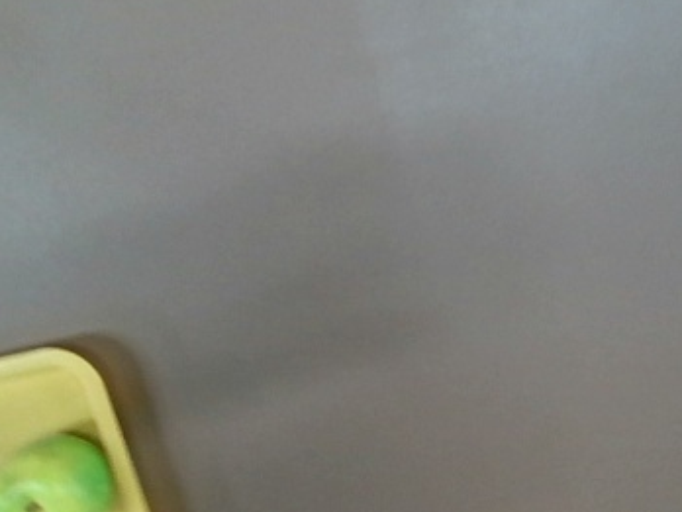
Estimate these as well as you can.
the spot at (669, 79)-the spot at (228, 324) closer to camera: The spot at (669, 79)
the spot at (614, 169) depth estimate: 540 millimetres
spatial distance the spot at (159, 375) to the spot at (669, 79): 449 millimetres
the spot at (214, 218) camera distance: 588 millimetres
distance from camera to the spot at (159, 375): 622 millimetres
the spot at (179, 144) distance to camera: 579 millimetres
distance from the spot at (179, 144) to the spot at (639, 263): 356 millimetres
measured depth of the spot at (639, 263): 552 millimetres
